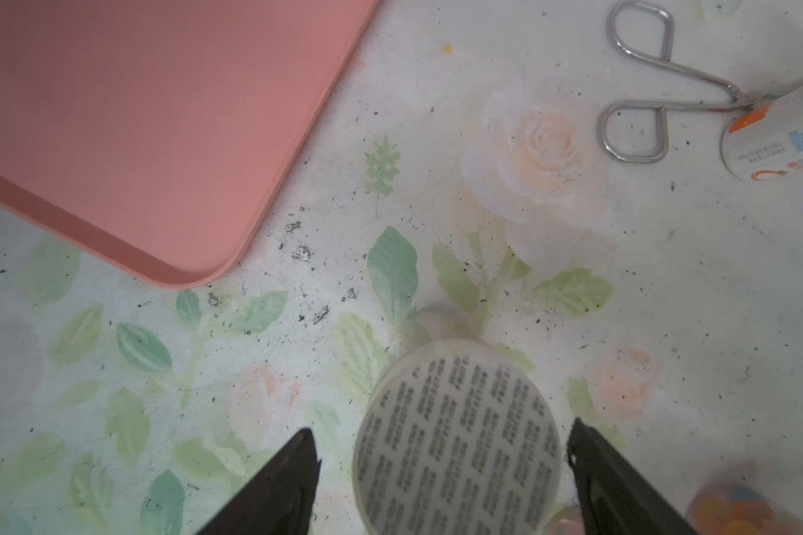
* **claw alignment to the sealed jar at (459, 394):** Right by 0.003 m, up by 0.013 m.
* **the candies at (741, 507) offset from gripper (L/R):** Right by 0.174 m.
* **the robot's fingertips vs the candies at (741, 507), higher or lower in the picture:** Higher.
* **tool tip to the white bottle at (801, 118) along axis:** 0.127 m.
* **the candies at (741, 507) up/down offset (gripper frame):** Down by 0.126 m.
